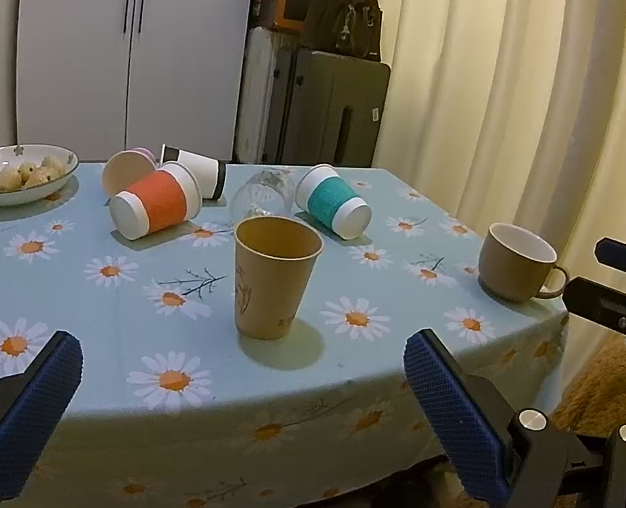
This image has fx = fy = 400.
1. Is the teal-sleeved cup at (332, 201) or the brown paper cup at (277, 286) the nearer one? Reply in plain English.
The brown paper cup, it seems.
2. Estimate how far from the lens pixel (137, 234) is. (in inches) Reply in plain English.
Close to 16.3 inches.
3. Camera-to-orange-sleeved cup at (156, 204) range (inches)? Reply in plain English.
I'd estimate 16.4 inches.
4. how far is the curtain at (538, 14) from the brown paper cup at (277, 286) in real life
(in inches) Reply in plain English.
It's about 43.7 inches.
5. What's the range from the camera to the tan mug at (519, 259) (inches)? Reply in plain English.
17.1 inches, roughly.
